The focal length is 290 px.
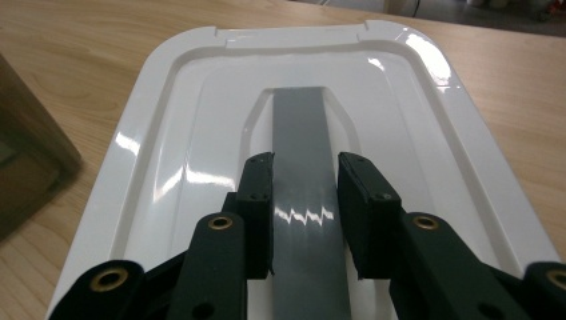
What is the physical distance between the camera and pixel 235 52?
17.9 centimetres

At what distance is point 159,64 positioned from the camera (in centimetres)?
16.9

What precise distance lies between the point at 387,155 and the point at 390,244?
68 mm

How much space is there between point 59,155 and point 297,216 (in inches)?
7.73

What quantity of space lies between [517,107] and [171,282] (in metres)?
0.27

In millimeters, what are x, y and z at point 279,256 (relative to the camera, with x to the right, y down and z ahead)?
(-1, 30, 91)

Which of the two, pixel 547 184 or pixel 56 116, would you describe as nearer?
pixel 547 184

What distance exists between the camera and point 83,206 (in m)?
0.20

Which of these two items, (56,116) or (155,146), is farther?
(56,116)

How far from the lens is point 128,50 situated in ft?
1.10

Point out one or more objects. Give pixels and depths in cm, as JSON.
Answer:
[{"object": "white lid", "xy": [187, 127], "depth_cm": 15.2}]

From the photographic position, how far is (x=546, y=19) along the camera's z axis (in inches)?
59.03

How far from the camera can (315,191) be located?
0.347ft

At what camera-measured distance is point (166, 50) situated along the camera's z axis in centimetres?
17.6

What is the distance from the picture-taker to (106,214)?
3.91 inches

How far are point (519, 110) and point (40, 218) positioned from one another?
0.36m

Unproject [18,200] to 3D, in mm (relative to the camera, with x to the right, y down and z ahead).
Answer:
(-176, 27, 192)

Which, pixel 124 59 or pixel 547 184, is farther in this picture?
pixel 124 59
